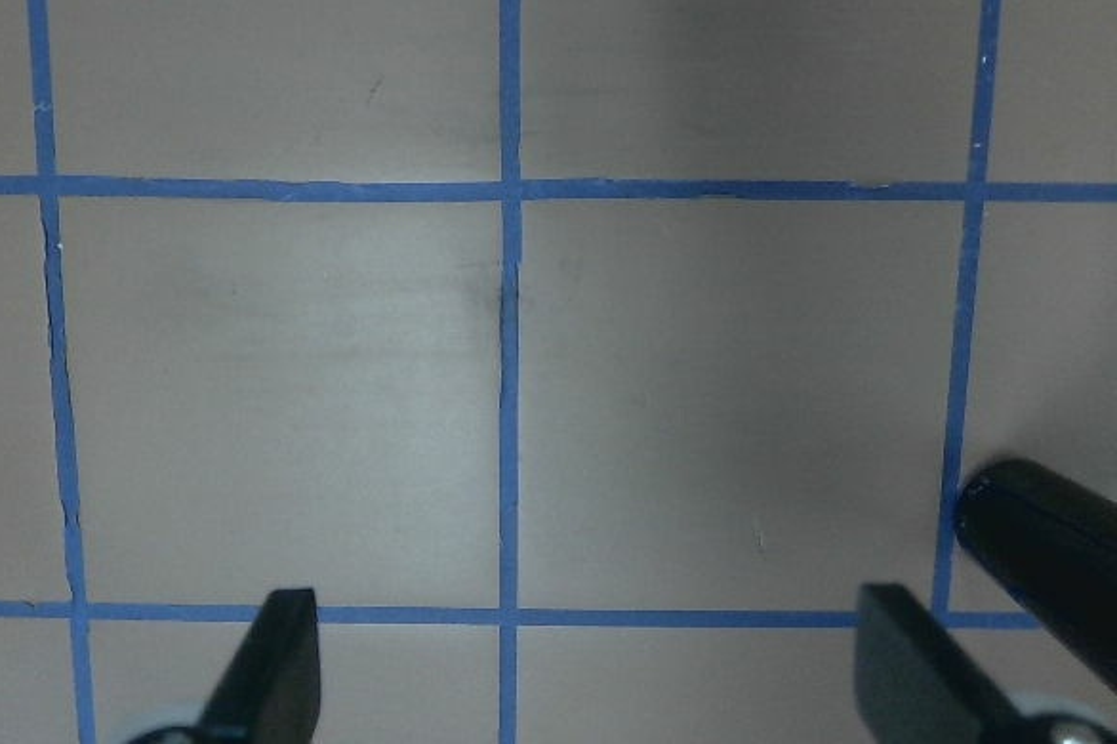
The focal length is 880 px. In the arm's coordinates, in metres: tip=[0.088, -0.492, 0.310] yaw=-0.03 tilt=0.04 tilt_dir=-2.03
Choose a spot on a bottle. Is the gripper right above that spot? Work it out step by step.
Bottle: at (1049, 546)
Where the gripper would land: (544, 316)
Error right in the image ≈ 0.233 m
Error up in the image ≈ -0.097 m
Image right, in the arm's axes = (cos(yaw), sin(yaw)) = (cos(-0.03), sin(-0.03)) = (1.000, -0.030)
Image up, in the arm's axes = (-sin(yaw), cos(yaw)) = (0.030, 1.000)
Move = error right × image right + error up × image up = 0.233 × (1.000, -0.030) + (-0.097) × (0.030, 1.000) = (0.230, -0.104) m
New position = tip + move = (0.088, -0.492) + (0.230, -0.104) = (0.318, -0.596) m
Length of the move = √(0.230² + (-0.104)²) = 0.252 m
Lined up (within 0.02 m)? 0.252 ≥ 0.02, so no
